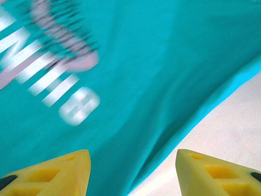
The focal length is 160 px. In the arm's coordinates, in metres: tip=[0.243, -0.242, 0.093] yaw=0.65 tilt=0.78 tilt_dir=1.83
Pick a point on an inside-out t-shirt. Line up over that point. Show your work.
Inside-out t-shirt: pixel (155, 53)
Where the gripper would land: (107, 150)
Offset right in the picture ≈ 0.059 m
Offset up in the picture ≈ 0.119 m
Picture right, in the arm's axes = (cos(yaw), sin(yaw)) = (cos(0.65), sin(0.65)) = (0.796, 0.605)
Picture up, in the arm's axes = (-sin(yaw), cos(yaw)) = (-0.605, 0.796)
Move = offset right * picture right + offset up * picture up = 0.059 * (0.796, 0.605) + 0.119 * (-0.605, 0.796) = (-0.025, 0.130) m
Goal = tip + move = (0.243, -0.242) + (-0.025, 0.130) = (0.218, -0.112) m
Length of the move = sqrt((-0.025)^2 + 0.130^2) = 0.132 m
Already lined up (within 0.02 m)? 0.132 >= 0.02, so no
